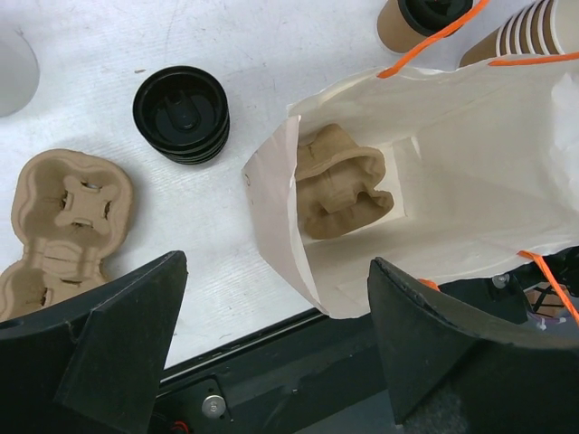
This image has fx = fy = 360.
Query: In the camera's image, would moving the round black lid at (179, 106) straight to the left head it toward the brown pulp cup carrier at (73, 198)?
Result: yes
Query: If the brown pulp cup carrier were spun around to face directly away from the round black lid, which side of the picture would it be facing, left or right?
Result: left
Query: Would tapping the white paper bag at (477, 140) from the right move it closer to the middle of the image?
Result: yes
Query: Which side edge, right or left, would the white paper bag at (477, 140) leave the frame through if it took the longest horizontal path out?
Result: left
